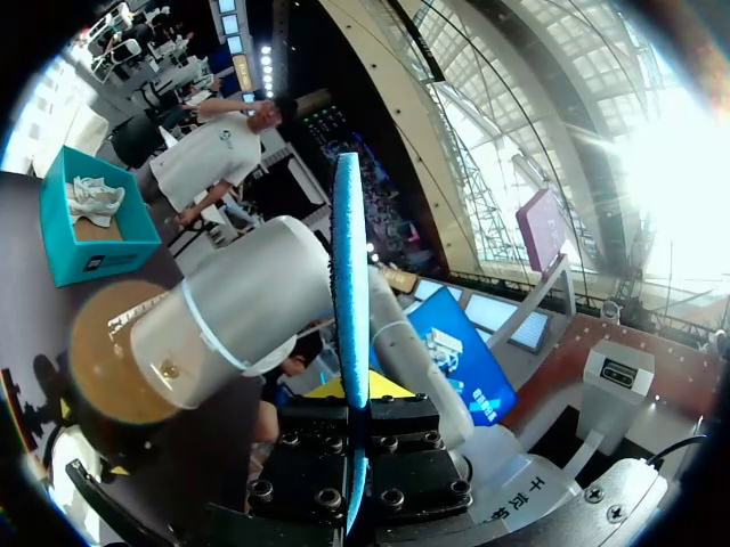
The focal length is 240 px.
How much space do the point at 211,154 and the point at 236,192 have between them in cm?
259.3

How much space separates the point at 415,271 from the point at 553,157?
13.817ft

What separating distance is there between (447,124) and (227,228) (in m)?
4.68

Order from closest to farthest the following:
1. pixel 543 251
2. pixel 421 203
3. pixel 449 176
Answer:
pixel 543 251 → pixel 449 176 → pixel 421 203

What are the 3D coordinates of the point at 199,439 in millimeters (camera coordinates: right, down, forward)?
(-398, 390, 387)

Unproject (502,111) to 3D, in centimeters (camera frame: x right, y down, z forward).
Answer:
(248.5, -299.6, 297.0)

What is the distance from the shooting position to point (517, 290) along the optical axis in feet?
13.18

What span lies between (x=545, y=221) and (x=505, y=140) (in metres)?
2.86

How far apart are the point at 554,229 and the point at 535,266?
44.7 cm

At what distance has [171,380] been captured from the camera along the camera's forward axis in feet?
0.42

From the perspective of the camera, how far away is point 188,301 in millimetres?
144

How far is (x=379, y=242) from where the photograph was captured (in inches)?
228.16

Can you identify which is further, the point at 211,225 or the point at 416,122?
the point at 416,122

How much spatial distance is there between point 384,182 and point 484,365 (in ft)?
16.15

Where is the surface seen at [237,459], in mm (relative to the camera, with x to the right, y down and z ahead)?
(-337, 488, 449)

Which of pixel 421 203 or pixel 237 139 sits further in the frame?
pixel 421 203

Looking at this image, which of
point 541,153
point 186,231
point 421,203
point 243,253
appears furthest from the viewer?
point 421,203

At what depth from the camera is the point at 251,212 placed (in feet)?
12.58

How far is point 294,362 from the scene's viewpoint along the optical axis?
1.50 meters

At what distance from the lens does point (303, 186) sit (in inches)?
201.22

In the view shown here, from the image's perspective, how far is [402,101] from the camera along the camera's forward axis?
4.04 metres

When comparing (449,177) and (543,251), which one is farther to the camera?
(449,177)

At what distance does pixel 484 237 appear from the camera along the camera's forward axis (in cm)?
481.8
